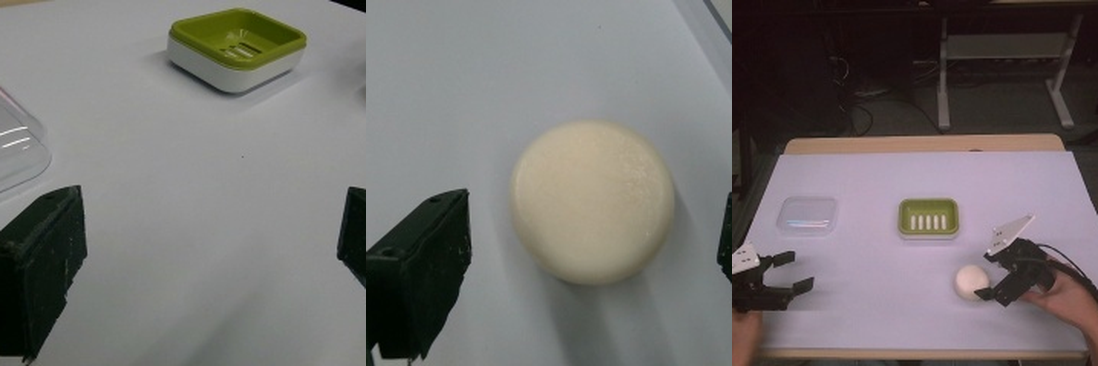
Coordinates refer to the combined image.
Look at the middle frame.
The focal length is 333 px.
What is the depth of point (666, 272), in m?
0.147
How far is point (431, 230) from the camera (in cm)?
7.4
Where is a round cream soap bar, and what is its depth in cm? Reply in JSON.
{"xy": [592, 200], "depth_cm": 12.1}
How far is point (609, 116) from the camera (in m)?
0.174
